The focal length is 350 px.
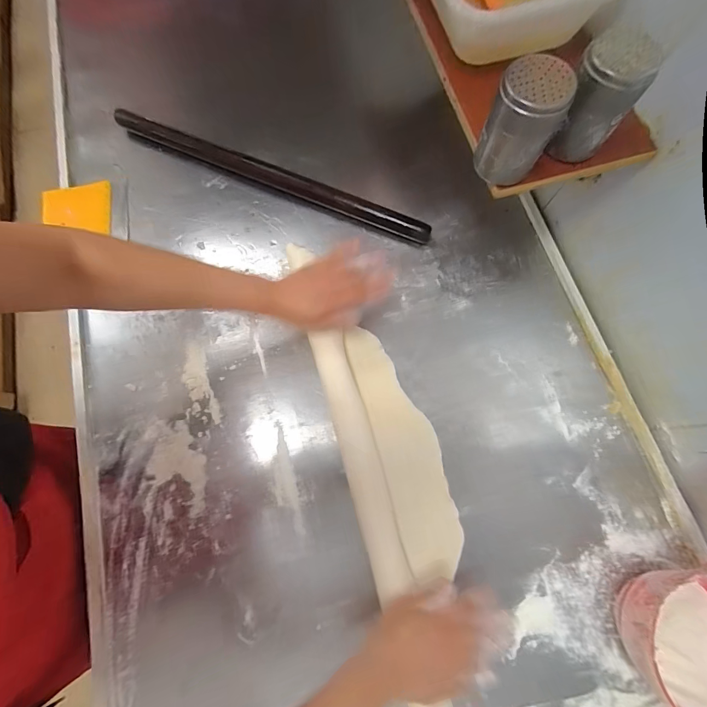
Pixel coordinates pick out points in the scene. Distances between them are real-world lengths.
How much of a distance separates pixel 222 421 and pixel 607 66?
0.585 m

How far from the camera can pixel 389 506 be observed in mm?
473

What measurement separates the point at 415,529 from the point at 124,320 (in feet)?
1.719

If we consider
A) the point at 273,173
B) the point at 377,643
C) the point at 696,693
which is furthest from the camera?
the point at 273,173

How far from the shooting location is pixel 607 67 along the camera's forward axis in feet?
1.054

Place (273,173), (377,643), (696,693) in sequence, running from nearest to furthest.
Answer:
(377,643) → (696,693) → (273,173)

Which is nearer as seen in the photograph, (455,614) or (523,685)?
(455,614)

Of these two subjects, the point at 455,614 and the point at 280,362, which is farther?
the point at 280,362

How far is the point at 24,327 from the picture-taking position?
1.234 metres

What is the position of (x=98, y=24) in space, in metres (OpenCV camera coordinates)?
(-0.515, -0.664, 0.710)

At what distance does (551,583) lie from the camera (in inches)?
18.11

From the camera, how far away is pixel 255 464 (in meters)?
0.495

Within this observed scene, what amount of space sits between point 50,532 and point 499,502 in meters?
0.562

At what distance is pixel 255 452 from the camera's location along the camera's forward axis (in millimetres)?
500

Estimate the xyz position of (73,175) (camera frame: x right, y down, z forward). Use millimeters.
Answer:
(-494, -313, 620)

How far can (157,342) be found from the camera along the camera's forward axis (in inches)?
21.23

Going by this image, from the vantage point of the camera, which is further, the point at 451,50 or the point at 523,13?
the point at 451,50

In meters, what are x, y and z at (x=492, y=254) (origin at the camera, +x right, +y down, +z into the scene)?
(0.231, -0.164, 0.585)

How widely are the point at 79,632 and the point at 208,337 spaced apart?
0.408 m

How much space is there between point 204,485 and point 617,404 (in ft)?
1.979

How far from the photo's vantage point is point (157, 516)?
47.2cm

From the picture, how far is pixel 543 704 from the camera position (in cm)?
42.7

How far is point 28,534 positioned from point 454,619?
0.462 meters
